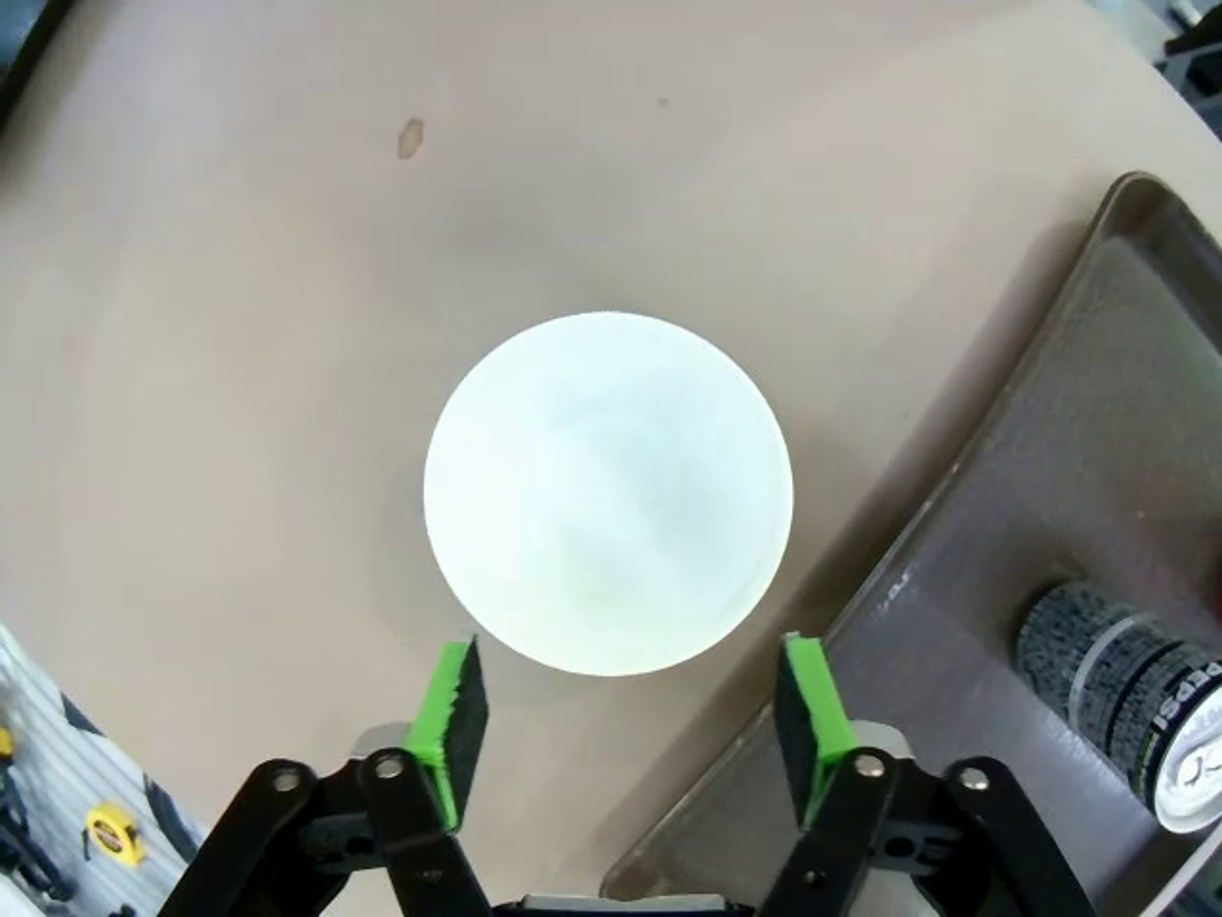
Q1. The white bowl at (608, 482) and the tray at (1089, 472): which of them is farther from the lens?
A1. It would be the tray.

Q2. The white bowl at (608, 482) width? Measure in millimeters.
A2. Just about 109 mm.

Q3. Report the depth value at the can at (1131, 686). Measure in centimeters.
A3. The camera is 16.1 cm from the can at (1131, 686).

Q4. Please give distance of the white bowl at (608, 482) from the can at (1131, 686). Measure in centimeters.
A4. They're about 17.6 cm apart.

